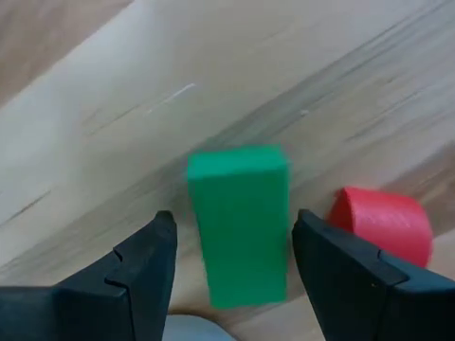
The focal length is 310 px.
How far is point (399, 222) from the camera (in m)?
0.100
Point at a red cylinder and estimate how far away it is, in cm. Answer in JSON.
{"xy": [385, 217], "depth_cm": 10.0}
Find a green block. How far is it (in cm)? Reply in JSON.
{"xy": [239, 176], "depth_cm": 8.8}
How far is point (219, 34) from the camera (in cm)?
8.4
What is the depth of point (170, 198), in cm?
10.9
